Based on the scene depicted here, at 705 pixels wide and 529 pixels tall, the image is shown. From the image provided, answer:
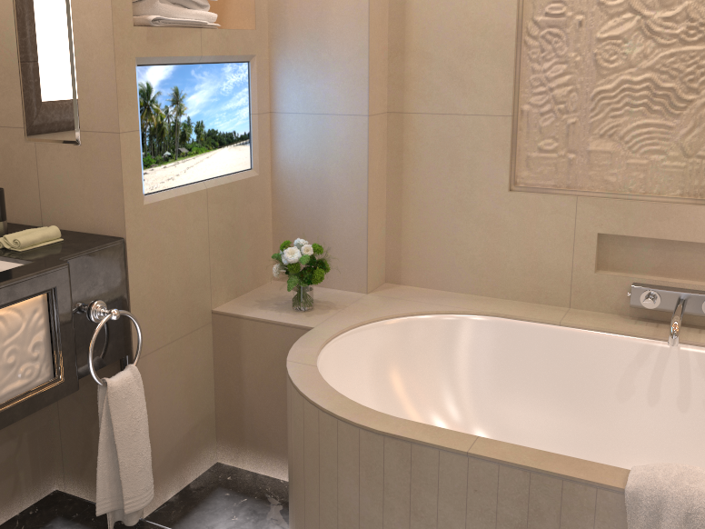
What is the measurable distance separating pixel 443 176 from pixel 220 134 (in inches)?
29.5

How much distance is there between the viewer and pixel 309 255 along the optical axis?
2.48m

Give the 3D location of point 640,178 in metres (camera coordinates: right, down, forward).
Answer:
(0.86, -0.26, 2.45)

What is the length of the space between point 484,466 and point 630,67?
4.39 feet

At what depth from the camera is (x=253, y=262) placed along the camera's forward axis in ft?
9.05

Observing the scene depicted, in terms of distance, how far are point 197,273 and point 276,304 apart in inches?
11.5

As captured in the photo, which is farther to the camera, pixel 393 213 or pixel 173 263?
pixel 393 213

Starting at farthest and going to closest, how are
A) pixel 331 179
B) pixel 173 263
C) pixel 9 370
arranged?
1. pixel 331 179
2. pixel 173 263
3. pixel 9 370

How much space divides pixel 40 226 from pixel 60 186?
6.1 inches

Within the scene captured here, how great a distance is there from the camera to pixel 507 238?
2.64 meters

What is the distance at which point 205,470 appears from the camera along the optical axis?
2.65 meters

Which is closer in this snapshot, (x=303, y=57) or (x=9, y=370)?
(x=9, y=370)

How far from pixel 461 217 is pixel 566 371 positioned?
60 cm

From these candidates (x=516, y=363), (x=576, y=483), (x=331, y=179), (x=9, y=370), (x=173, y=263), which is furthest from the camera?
(x=331, y=179)

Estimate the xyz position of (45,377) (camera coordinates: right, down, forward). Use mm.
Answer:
(-739, 273, 1918)

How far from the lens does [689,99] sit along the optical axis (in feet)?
7.67

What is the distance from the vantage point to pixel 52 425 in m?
2.46

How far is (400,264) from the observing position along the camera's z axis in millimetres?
2833

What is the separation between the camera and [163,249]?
2304 millimetres

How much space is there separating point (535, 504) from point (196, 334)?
124 cm

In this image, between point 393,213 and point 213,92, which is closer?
point 213,92

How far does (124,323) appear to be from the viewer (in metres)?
2.18

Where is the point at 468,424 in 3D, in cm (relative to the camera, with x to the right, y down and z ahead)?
(36, 49, 253)
